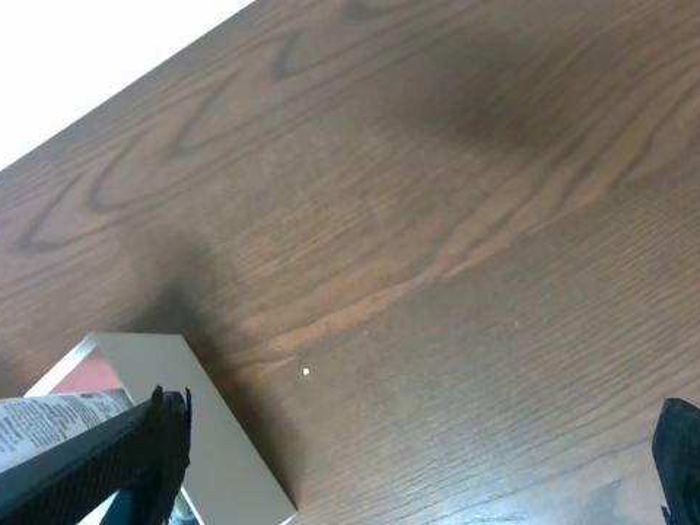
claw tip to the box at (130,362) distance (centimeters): 34.0
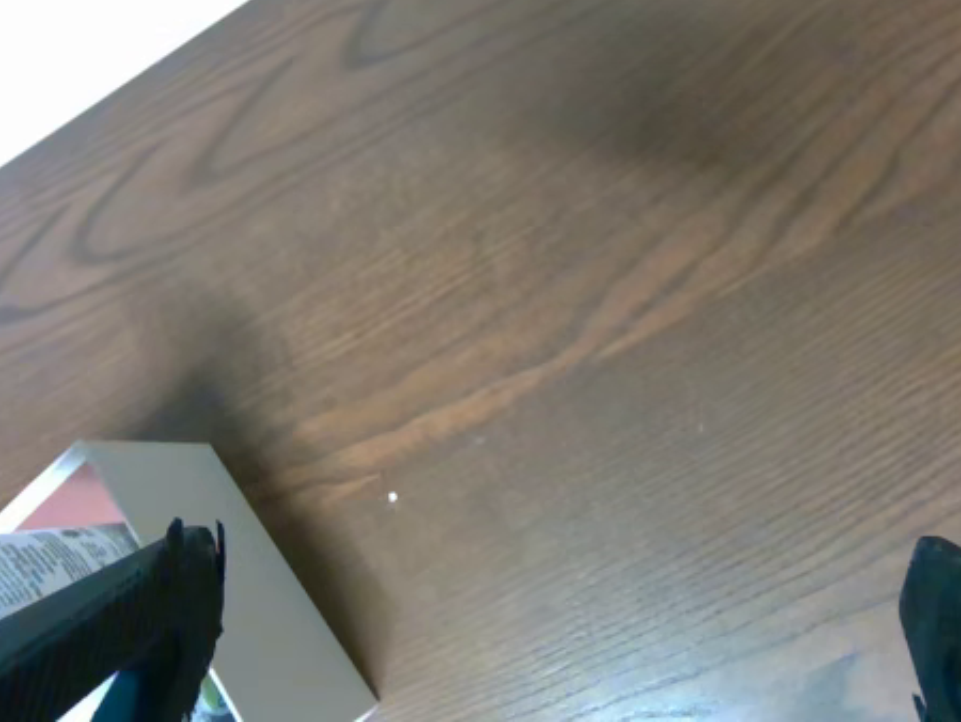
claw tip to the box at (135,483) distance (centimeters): 34.0
